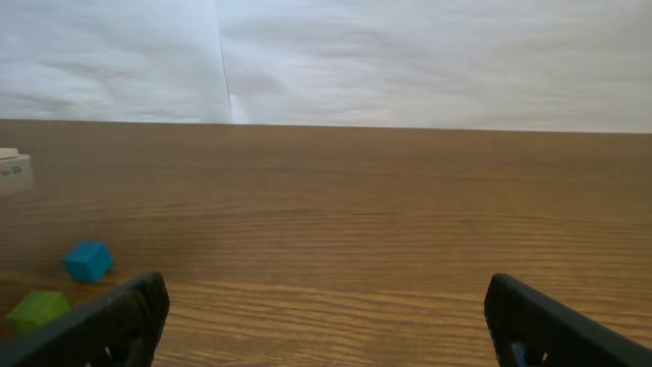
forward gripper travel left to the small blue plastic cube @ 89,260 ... 16.5 centimeters
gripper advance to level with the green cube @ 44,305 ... 11.0 centimeters
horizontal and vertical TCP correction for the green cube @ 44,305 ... left 22.6 centimeters; down 13.4 centimeters
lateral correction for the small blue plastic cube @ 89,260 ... left
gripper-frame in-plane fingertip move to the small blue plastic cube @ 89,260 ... left 22.5 centimeters; down 13.5 centimeters
